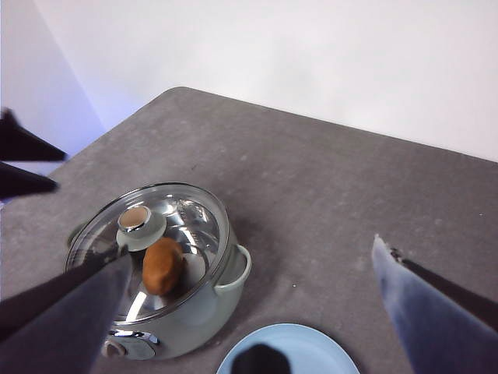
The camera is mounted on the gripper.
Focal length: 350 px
If this photo were rotated 180 degrees, which side would the brown potato at (x=163, y=260) be on, right or left? right
Which way should the brown potato at (x=163, y=260) slide to get farther from the centre of the photo, left or right? left
